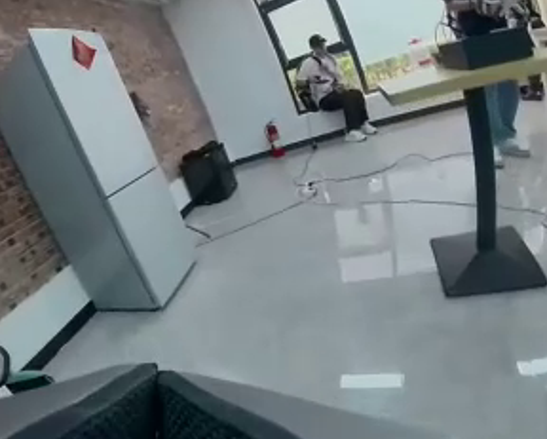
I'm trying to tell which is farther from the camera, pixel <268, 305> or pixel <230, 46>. pixel <230, 46>
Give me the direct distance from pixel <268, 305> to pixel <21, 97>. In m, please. 1.45
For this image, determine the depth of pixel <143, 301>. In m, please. 1.31
